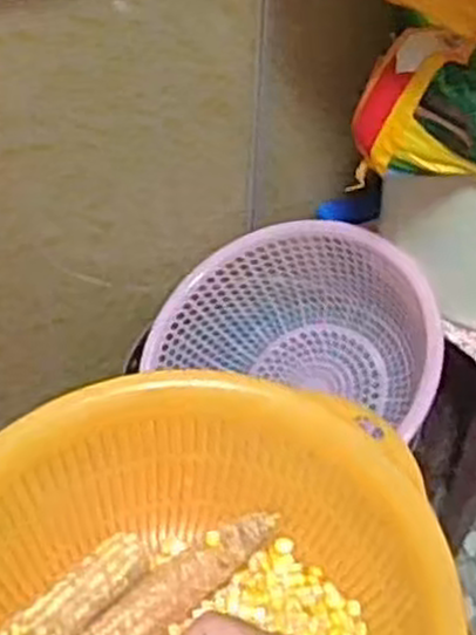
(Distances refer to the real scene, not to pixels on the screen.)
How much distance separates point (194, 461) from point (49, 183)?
0.409 meters

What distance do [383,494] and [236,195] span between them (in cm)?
52.1

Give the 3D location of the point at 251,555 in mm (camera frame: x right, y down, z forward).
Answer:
(10, 155, 646)

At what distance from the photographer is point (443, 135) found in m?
0.787

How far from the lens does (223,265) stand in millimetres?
1040

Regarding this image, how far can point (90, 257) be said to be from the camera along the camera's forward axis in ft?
3.380

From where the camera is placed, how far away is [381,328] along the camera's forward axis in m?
1.014

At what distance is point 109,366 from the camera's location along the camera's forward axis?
1111 millimetres

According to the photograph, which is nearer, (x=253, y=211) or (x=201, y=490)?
(x=201, y=490)

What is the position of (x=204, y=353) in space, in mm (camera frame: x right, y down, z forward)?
(-36, 37, 1045)

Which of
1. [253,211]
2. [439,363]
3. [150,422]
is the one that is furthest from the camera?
[253,211]

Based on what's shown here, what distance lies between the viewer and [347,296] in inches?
40.62

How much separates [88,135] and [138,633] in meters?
0.509

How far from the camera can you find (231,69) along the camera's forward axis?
0.903m

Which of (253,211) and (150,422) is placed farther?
(253,211)

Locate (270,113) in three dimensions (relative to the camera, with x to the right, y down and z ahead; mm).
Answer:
(36, -235, 1036)

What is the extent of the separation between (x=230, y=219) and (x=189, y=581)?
524 mm

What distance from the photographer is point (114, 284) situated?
106.3 centimetres

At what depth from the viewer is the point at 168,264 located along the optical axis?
107.1 centimetres

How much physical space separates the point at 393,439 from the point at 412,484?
0.036m

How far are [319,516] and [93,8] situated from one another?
47.3 cm

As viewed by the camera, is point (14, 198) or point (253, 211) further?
point (253, 211)

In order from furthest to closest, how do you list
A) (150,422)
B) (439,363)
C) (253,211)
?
(253,211) → (439,363) → (150,422)
